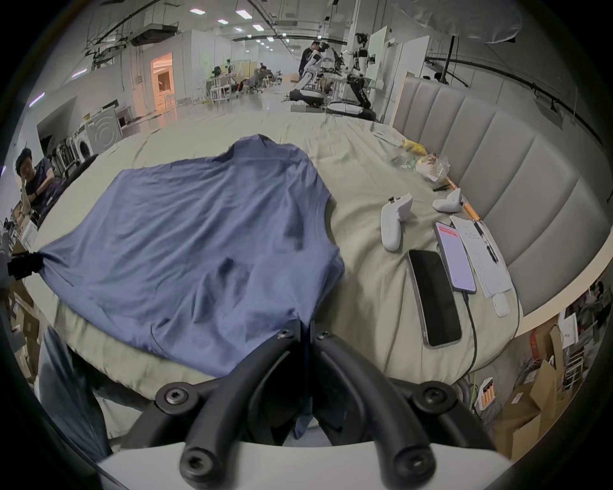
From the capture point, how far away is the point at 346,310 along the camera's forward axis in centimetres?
21.3

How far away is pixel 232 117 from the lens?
704mm

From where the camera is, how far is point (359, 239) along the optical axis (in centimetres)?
28.7

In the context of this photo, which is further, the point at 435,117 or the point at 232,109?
the point at 232,109

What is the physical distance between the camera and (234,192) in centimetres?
33.2

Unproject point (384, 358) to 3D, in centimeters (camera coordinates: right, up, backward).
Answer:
(9.3, -13.5, -17.7)

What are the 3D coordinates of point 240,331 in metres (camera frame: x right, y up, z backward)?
(-0.070, -0.091, -0.168)

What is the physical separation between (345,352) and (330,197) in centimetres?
31.0

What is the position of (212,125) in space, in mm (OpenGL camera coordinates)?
(-419, 530, -619)

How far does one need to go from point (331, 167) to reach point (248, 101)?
4.719 m

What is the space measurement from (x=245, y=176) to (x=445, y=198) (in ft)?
1.802

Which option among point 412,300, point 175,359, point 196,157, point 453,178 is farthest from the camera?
point 453,178

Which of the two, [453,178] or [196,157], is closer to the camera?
[196,157]

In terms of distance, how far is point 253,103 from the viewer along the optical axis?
324.0 centimetres

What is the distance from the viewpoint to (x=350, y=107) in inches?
77.03

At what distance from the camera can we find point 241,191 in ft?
1.096

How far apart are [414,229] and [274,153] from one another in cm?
36.9

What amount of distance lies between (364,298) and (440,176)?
0.448 meters

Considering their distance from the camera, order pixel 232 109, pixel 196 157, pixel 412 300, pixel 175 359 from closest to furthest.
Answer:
pixel 175 359
pixel 412 300
pixel 196 157
pixel 232 109

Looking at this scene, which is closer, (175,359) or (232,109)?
(175,359)

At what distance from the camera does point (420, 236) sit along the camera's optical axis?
311 millimetres

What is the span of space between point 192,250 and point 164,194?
205 millimetres

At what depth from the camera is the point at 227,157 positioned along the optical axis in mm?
391
